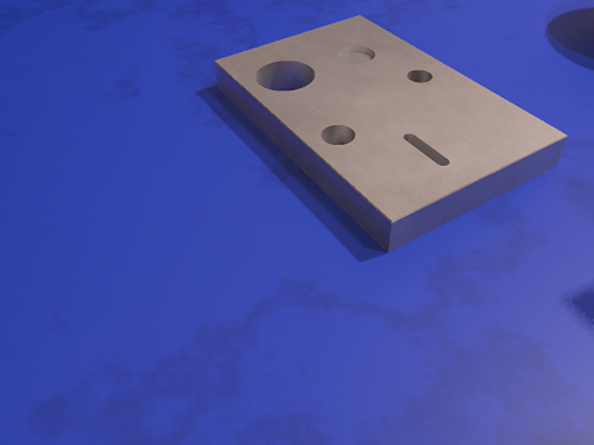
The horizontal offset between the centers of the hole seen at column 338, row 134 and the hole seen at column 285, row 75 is 6.0 cm.
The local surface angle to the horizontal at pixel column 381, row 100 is 0 deg.
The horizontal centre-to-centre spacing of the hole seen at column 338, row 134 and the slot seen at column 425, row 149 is 4.0 cm.
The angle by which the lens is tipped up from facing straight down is 46 deg.
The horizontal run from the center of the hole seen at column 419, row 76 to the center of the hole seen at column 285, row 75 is 7.0 cm.
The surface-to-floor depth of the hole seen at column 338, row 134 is 1.0 cm.
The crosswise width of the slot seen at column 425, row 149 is 0.6 cm.
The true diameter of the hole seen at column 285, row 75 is 3.2 cm.
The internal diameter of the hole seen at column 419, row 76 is 1.3 cm.
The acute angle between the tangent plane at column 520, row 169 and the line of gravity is 0 deg.
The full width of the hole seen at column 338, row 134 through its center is 1.6 cm.
